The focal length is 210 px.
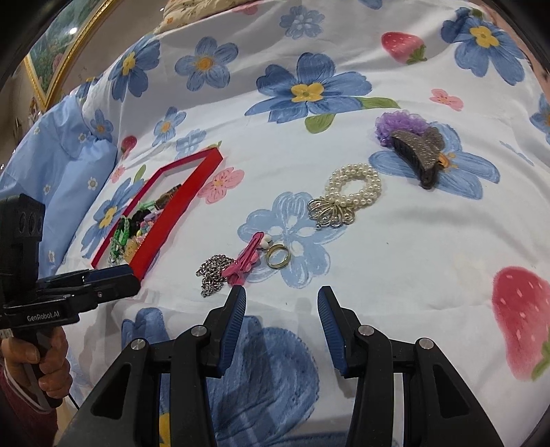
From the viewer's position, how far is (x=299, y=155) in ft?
0.901

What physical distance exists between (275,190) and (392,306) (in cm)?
17.9

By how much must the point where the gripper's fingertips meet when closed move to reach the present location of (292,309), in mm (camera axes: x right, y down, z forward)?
(9, 18, 23)

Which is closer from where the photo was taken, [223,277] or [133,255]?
[223,277]

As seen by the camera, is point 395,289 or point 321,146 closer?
point 395,289

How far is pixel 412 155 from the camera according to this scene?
0.187 metres

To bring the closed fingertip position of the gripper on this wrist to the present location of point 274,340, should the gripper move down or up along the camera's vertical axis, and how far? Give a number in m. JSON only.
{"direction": "down", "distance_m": 0.032}

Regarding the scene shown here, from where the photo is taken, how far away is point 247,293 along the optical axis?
0.178 metres

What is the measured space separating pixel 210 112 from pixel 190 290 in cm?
48.8

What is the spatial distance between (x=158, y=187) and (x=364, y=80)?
525 millimetres

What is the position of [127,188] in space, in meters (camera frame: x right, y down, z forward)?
(-0.441, -0.139, 0.489)

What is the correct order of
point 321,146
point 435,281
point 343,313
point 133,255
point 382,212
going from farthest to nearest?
point 321,146, point 133,255, point 382,212, point 435,281, point 343,313

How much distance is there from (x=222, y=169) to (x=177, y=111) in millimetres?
387

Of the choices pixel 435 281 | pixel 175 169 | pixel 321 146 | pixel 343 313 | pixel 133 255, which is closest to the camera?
pixel 343 313

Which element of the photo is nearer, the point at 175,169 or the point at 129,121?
the point at 175,169

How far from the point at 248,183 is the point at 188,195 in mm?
103

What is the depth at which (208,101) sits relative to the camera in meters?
0.479

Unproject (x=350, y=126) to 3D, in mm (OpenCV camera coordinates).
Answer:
(110, -169, 284)

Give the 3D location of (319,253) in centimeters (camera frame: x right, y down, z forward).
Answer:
(3.4, 1.5, 17.9)

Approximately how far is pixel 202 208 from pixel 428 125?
1.094 ft

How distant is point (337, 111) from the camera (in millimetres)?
327

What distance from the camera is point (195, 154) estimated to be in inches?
15.04

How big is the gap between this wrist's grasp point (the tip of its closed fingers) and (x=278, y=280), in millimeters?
46

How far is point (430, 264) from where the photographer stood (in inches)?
5.27

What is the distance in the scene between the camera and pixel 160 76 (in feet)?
1.363

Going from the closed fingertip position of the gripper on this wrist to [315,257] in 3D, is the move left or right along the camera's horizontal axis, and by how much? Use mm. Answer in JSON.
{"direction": "right", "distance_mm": 30}

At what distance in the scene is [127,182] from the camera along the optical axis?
0.514 m
